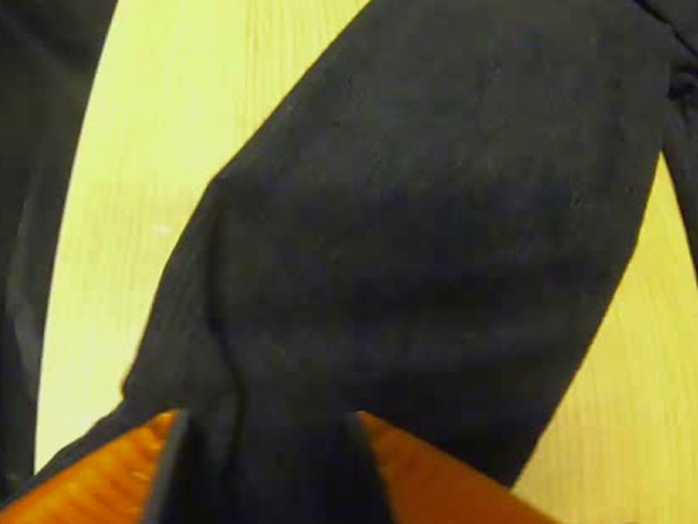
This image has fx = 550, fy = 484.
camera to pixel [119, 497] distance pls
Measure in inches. It's roughly 3.5 inches from the lens.
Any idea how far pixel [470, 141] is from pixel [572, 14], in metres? I'd say 0.115 metres.
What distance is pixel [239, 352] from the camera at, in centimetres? Roughly 14.9 centimetres from the viewpoint.
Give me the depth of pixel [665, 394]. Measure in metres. About 0.160 metres.
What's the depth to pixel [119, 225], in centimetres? About 16.4 centimetres.
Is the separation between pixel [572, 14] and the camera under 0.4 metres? Yes
